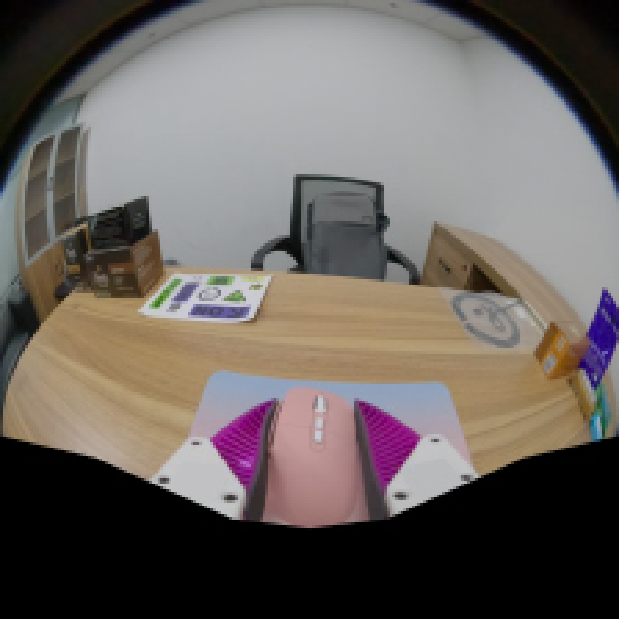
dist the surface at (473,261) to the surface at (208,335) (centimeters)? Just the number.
86.7
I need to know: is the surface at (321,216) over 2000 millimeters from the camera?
no
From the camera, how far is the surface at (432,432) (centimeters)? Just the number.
18.8
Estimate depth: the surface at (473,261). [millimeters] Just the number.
718
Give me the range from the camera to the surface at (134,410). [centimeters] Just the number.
18.2
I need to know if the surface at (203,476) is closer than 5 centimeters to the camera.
no
